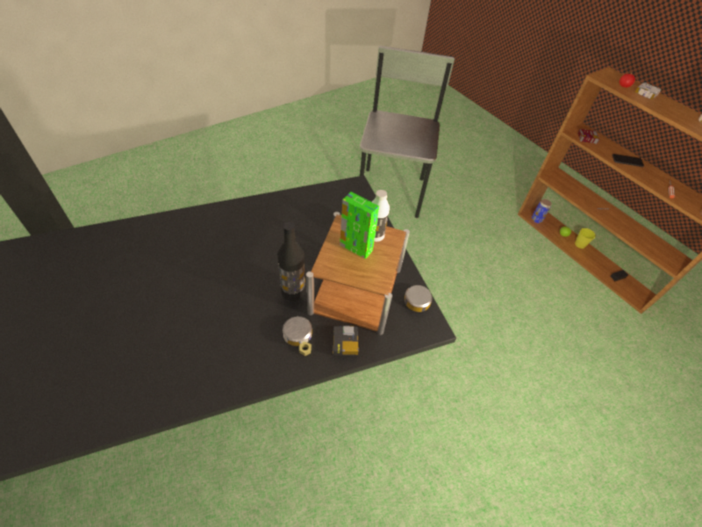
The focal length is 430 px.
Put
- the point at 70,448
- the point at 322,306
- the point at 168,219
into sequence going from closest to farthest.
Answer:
the point at 70,448
the point at 322,306
the point at 168,219

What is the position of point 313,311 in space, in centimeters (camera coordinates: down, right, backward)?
(14.8, -11.6, -134.4)

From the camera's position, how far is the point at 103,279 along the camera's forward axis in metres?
1.378

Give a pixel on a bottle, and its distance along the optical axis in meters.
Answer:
[291, 265], 1.235 meters

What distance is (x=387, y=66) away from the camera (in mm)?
2466

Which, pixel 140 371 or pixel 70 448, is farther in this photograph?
pixel 140 371

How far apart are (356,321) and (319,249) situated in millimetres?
322

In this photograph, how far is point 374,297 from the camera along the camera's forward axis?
1.393 metres

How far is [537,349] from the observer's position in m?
2.221

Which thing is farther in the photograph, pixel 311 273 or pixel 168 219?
pixel 168 219

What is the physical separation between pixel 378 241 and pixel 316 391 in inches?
39.22

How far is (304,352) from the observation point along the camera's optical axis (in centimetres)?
124.3

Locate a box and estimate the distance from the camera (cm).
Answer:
(345, 341), 126.0 cm

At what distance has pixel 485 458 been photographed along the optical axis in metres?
1.864

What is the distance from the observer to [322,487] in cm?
175.2

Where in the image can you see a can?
(418, 298)

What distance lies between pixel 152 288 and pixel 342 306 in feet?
1.982

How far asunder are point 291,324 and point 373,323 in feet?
0.816

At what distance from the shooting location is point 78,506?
165.6cm

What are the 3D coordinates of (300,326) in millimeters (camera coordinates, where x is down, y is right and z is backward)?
(185, -149, -1276)
